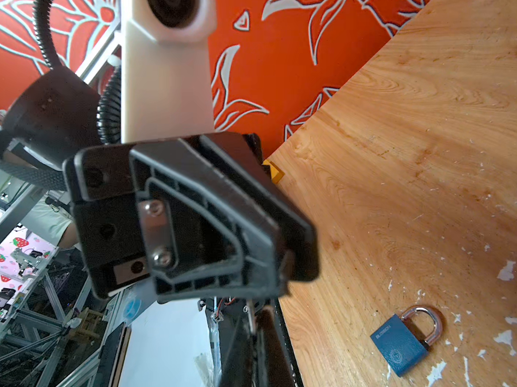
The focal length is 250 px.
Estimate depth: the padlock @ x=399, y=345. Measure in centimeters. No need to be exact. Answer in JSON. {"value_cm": 23}
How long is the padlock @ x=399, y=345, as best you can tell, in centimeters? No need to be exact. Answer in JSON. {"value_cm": 7}
